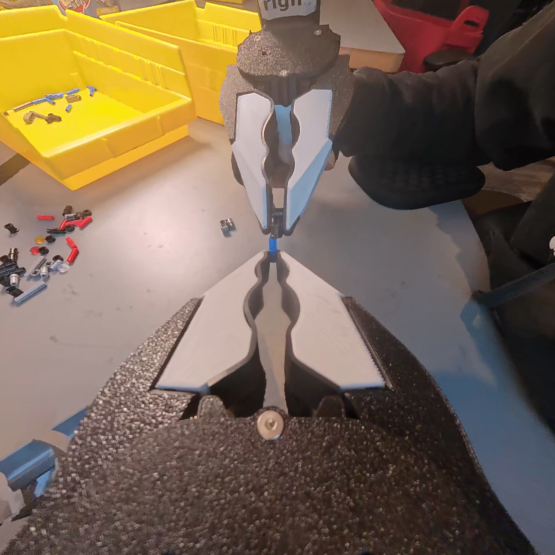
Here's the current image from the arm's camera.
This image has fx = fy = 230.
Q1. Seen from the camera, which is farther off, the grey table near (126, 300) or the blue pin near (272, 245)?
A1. The grey table

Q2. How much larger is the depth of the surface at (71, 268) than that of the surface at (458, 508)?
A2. About 7.2 in

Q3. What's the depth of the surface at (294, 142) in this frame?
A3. About 6.6 in

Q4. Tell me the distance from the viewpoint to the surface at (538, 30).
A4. About 8.6 in

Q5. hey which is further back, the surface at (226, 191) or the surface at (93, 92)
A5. The surface at (93, 92)

